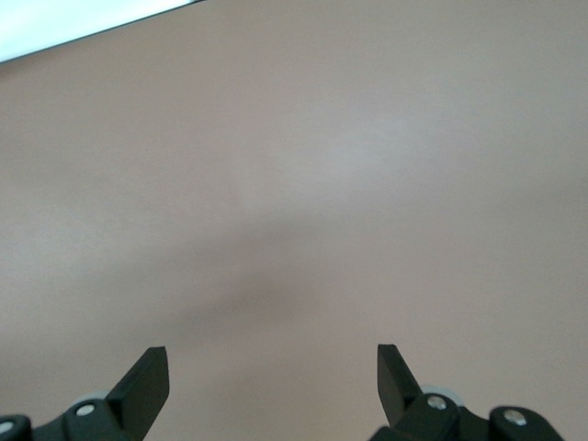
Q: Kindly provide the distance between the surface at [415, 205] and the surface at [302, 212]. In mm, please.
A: 163 mm
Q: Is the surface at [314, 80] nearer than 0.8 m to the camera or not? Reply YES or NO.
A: YES
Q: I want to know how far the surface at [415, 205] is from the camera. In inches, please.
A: 20.2 in
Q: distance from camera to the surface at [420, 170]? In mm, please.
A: 508 mm
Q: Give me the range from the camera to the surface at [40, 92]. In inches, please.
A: 20.6 in
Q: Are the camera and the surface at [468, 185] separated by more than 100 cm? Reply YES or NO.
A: NO
